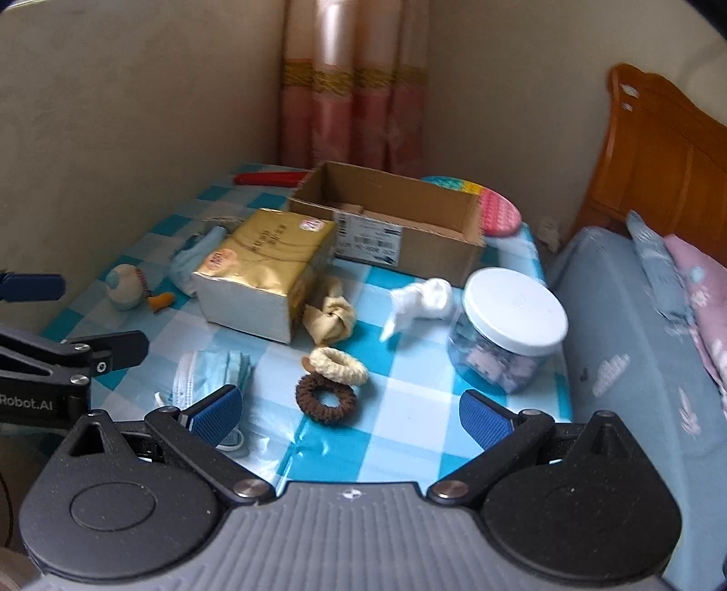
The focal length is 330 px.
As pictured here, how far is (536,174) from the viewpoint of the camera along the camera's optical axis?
40.31 inches

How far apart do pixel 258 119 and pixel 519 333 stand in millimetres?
647

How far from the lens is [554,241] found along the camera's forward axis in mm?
1121

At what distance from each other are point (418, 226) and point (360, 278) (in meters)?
0.15

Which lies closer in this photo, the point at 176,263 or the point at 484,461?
the point at 484,461

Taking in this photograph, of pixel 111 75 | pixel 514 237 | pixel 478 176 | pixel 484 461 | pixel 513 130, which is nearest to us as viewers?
pixel 484 461

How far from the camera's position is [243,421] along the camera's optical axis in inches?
9.52

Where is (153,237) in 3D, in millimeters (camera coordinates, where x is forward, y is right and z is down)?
(416, -282, -106)

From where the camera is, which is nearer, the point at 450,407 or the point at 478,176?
the point at 450,407

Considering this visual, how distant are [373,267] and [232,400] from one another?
30.0cm

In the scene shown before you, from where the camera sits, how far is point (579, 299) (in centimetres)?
84.3

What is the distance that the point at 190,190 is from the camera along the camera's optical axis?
495mm

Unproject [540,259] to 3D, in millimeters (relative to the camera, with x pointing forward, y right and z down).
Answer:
(1209, 763, -213)

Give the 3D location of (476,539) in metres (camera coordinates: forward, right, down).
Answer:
(0.042, 0.020, 0.036)

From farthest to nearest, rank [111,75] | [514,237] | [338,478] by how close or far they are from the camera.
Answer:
1. [514,237]
2. [111,75]
3. [338,478]

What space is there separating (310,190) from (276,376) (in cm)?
25.9

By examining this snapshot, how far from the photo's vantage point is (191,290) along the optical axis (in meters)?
0.33

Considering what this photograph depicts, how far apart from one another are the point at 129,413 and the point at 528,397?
1.156 feet

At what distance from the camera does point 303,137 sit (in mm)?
691

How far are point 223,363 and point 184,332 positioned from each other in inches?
3.46

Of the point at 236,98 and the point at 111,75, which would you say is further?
the point at 236,98

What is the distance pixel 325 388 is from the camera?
0.27 meters

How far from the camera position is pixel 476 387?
0.28m
